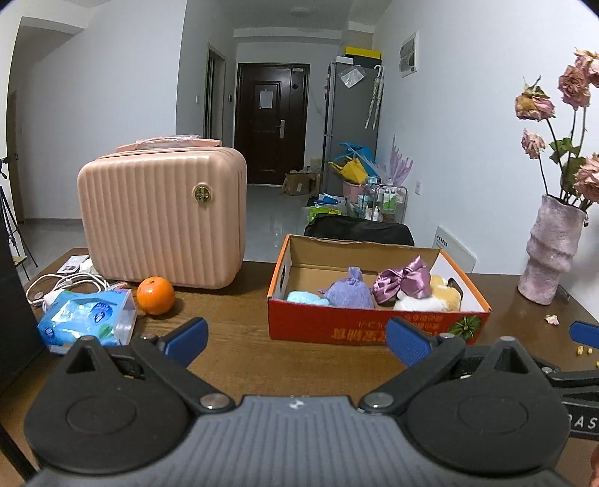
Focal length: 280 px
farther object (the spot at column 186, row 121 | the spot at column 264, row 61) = the spot at column 264, row 61
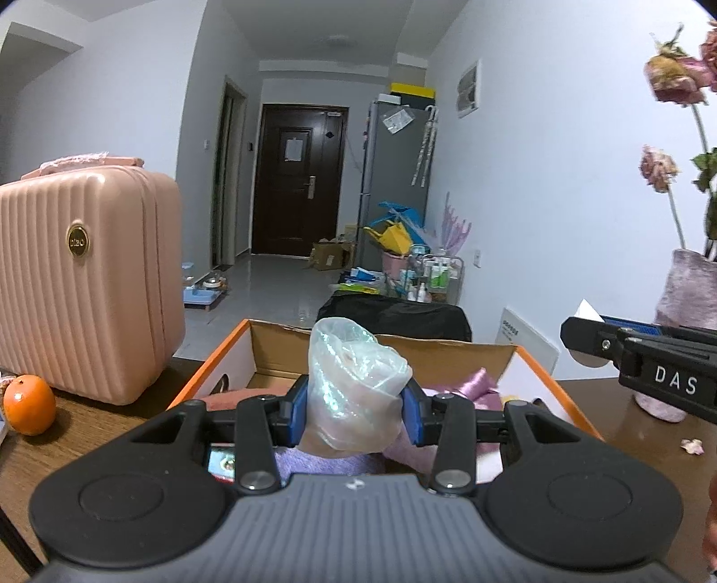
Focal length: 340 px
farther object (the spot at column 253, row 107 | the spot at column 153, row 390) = the spot at column 253, row 107
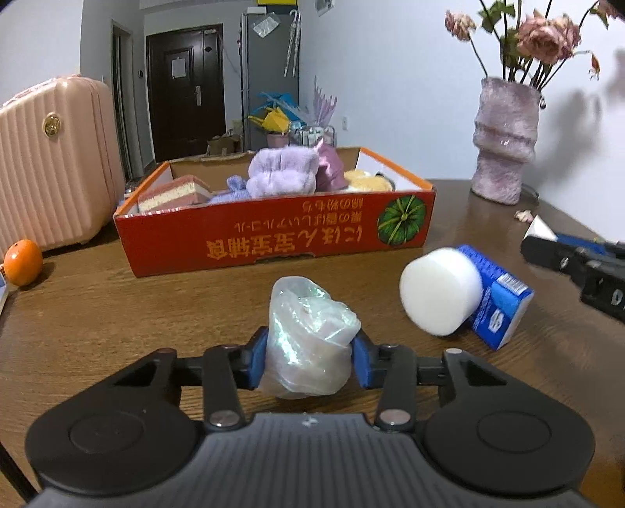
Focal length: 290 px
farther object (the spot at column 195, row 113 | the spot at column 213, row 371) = the spot at column 195, row 113
